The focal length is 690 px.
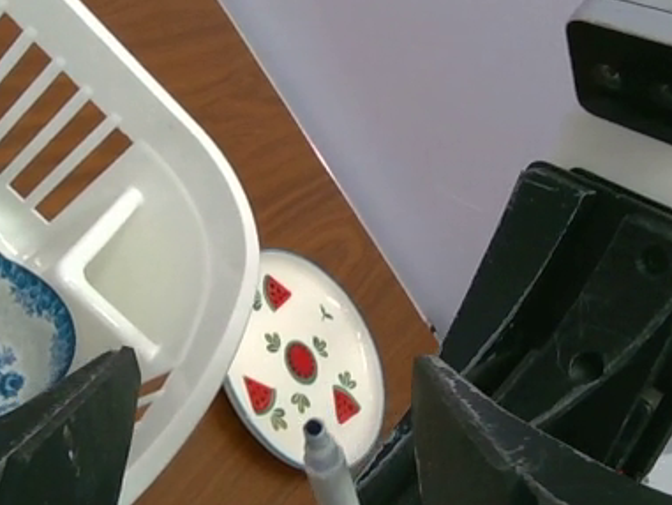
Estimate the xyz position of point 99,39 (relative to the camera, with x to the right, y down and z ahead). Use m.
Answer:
(-0.133, -0.120, 0.381)

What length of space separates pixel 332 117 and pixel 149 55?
272mm

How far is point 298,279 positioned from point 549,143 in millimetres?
320

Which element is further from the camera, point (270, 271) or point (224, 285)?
point (270, 271)

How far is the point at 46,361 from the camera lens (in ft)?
1.141

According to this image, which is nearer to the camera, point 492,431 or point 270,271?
point 492,431

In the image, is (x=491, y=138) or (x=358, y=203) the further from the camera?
(x=358, y=203)

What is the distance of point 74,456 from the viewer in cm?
10.5

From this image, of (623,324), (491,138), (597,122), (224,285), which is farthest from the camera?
(491,138)

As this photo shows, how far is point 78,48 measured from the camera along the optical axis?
38.6cm

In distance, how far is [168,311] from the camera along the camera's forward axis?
0.407 m

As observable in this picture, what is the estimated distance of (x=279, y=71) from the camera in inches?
34.80

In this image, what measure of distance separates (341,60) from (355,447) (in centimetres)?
46.7

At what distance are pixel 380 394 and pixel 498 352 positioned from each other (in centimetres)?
47.6

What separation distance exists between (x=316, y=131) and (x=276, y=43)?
12.3 centimetres

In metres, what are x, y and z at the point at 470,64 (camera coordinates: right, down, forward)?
(0.149, -0.210, 0.773)

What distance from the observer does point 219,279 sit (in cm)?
39.5

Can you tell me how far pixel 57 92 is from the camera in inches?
21.72

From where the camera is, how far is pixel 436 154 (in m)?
0.822

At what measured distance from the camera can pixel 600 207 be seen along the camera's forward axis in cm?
20.3

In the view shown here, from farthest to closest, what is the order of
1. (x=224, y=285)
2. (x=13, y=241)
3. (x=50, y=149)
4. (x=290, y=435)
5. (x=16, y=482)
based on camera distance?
(x=290, y=435)
(x=50, y=149)
(x=13, y=241)
(x=224, y=285)
(x=16, y=482)

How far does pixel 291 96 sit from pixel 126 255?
495mm

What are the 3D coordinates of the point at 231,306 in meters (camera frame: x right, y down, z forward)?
(-0.056, 0.029, 0.368)
